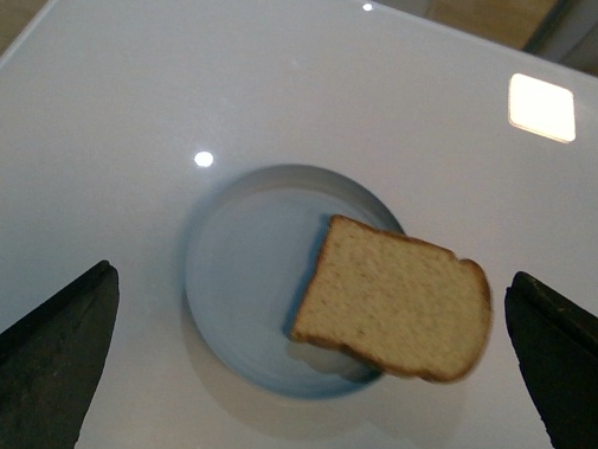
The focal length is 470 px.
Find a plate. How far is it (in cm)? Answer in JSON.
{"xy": [238, 284], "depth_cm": 39.9}
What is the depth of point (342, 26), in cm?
60.6
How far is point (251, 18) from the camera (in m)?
0.585
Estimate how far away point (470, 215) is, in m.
0.476
